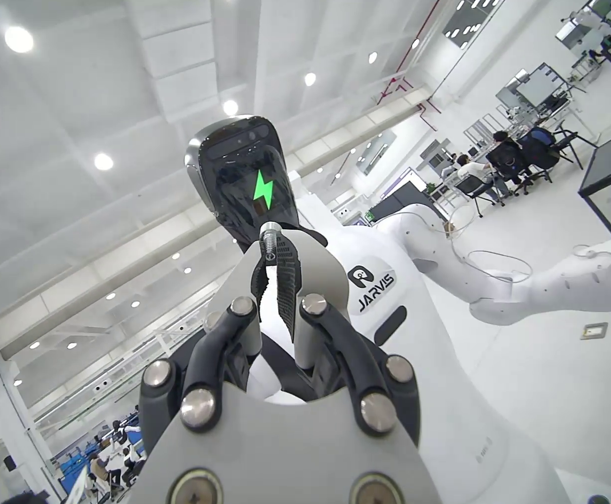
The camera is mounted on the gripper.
Operator: At what distance from the camera does the small threaded bolt located at 270,237 appear? Tell me briefly.
Robot: I'd say 0.4 feet.
Operator: At what distance from the camera does the spot at pixel 466,187 appear? Tell me briefly.
Robot: I'd say 13.8 feet.
Operator: At what distance from the camera does the spot at pixel 127,208 appear? Tell me briefly.
Robot: I'd say 12.4 feet.
Operator: At what distance from the camera does the spot at pixel 386,271 appear? Tell me briefly.
Robot: I'd say 1.1 feet.
Operator: At what distance from the camera does the spot at pixel 397,92 appear? Tell me briefly.
Robot: I'd say 21.7 feet.
